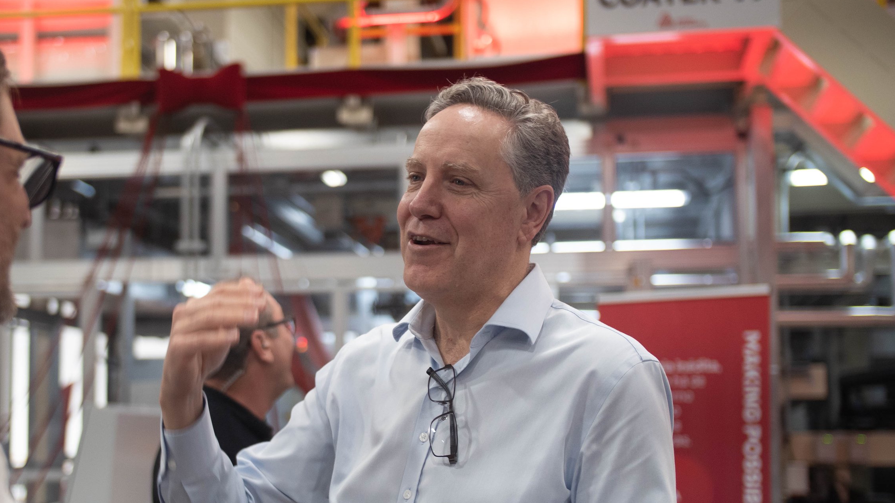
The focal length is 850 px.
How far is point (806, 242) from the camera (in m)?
5.383
